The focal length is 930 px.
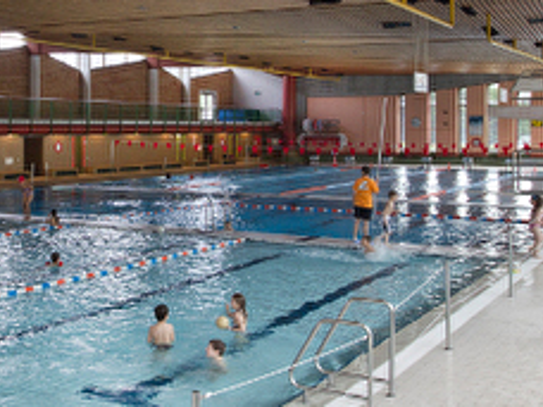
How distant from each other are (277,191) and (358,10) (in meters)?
10.4

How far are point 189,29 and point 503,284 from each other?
648 inches

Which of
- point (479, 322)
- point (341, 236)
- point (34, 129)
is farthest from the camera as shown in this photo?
point (34, 129)

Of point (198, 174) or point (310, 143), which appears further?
point (310, 143)

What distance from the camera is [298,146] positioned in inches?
2243

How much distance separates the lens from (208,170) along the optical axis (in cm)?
4632

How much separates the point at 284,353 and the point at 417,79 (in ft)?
34.9

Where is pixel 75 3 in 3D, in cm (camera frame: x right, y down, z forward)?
(-438, -451, 2044)

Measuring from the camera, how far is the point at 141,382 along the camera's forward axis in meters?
7.60

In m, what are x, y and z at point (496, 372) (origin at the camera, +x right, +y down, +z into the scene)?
(1.72, 1.32, 7.65)

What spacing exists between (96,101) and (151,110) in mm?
2899

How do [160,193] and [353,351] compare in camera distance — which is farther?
[160,193]

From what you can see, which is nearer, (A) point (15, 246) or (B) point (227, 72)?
(A) point (15, 246)

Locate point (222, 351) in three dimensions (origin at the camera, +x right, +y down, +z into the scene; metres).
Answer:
(-0.43, 1.30, 8.23)

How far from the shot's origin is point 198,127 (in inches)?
1853

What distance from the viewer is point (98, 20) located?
23757 mm

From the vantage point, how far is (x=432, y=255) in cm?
1547

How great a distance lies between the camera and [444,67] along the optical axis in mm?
46847

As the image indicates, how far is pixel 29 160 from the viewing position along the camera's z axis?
3958 cm

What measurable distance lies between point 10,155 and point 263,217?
1840 cm

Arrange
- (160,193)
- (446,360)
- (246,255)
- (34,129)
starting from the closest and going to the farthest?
(446,360) < (246,255) < (160,193) < (34,129)

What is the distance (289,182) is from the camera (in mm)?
37448

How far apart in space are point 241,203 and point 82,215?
18.8 ft
